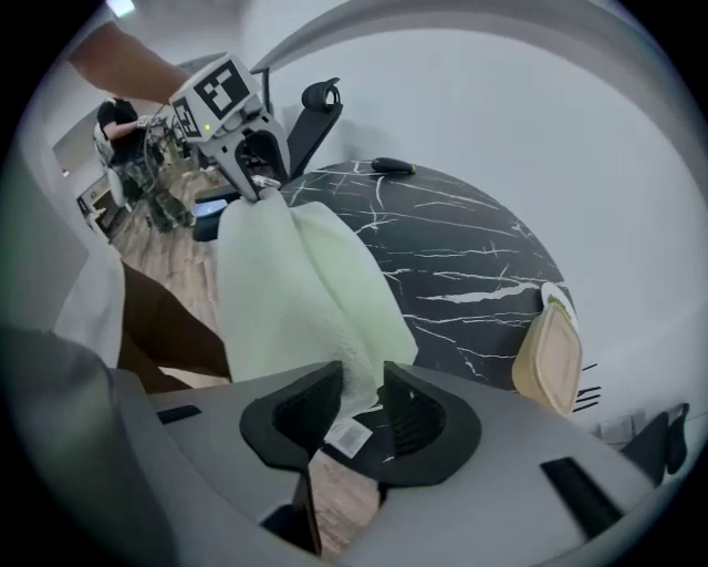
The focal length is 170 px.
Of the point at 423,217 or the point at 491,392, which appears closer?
the point at 491,392

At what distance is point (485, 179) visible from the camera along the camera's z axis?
0.505m

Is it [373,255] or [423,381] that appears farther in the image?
[373,255]

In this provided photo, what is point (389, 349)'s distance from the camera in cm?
15.1

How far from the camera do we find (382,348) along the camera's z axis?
151 mm

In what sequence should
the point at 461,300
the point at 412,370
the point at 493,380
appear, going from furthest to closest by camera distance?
the point at 461,300, the point at 493,380, the point at 412,370

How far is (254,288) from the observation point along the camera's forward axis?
0.463ft

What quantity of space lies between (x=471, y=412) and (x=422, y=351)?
12.7cm

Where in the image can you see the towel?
(290, 299)

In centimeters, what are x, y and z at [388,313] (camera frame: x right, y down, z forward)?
(2.9, 3.4, 16.9)

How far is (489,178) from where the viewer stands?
48.9 cm

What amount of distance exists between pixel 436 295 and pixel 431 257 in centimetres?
7.1

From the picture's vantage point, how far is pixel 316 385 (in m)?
0.075

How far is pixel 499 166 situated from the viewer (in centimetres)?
43.0

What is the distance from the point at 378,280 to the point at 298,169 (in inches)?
30.13

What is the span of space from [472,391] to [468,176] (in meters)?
0.785

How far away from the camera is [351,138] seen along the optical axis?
894mm

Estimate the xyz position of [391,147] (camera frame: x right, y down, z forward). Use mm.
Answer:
(159, -706, 743)

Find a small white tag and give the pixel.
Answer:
(350,436)
